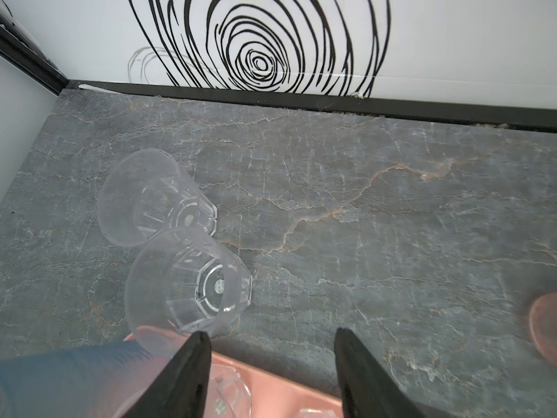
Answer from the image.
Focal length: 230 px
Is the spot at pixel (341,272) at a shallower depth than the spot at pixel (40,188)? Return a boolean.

True

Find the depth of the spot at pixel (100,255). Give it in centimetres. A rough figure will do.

Around 30 centimetres.

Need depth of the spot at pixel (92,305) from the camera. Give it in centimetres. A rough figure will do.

Around 28 centimetres.

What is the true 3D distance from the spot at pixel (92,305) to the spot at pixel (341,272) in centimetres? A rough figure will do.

Around 30 centimetres.

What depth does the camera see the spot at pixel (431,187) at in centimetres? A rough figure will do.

Around 24 centimetres.

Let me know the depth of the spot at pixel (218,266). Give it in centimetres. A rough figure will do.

Around 26 centimetres.

